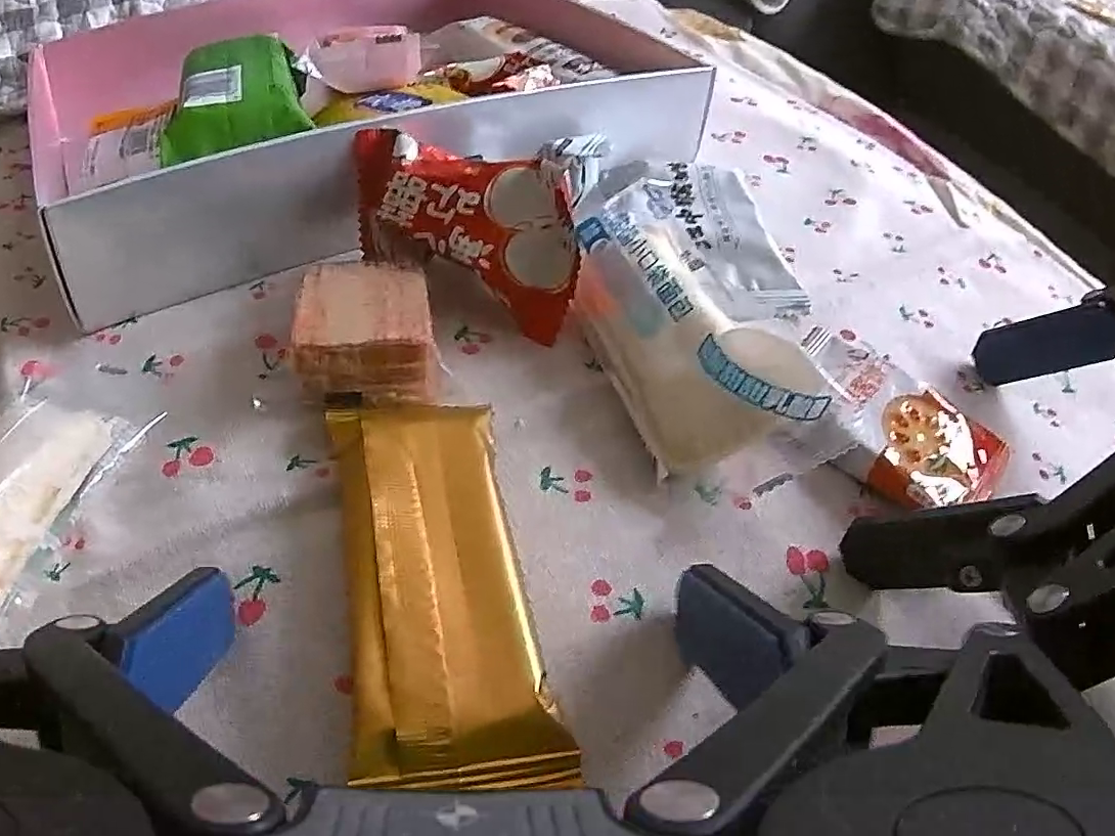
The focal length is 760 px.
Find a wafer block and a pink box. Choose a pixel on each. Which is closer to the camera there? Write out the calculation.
Wafer block: pixel (363, 327), depth: about 18.5 cm
Pink box: pixel (238, 233), depth: about 21.8 cm
Comparison: 18.5 < 21.8
Closer: wafer block
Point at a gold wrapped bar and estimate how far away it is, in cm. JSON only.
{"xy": [440, 578], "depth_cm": 14.2}
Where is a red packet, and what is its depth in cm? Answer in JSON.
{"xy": [471, 230], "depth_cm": 20.4}
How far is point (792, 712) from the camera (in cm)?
7.2
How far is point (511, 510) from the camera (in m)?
0.17
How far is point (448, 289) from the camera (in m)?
0.23
